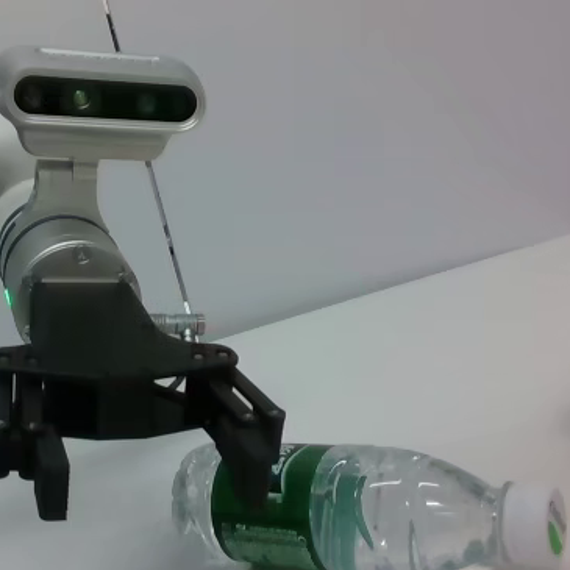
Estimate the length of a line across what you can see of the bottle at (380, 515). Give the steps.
Actual size: about 18.1 cm
Endpoints: (173, 502), (565, 528)
Apparent size = sqrt((565 - 173)^2 + (528 - 502)^2) = 393 px
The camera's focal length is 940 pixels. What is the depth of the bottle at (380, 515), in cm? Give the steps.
Distance from the camera = focal length * actual size / apparent size = 940 * 18.1 / 393 = 43.3 cm
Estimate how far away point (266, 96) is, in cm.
82.7
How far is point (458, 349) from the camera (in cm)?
68.3
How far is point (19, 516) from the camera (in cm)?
60.8
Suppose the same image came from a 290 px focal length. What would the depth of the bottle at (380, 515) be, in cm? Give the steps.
Distance from the camera = focal length * actual size / apparent size = 290 * 18.1 / 393 = 13.4 cm
